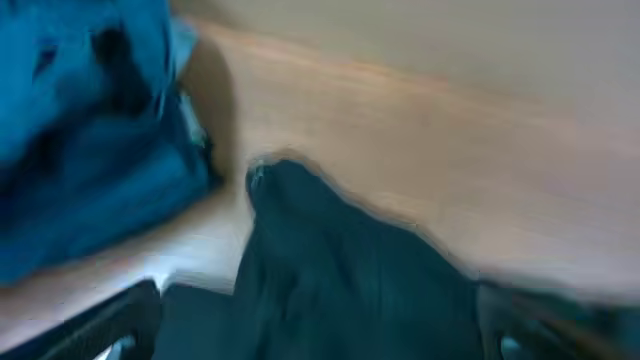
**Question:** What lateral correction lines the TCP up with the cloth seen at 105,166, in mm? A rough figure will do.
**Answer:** 132 mm left

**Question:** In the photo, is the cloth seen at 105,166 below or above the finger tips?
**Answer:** above

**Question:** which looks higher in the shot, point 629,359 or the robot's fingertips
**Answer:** the robot's fingertips

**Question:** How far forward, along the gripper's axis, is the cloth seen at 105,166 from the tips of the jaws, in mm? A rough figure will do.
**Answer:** 112 mm

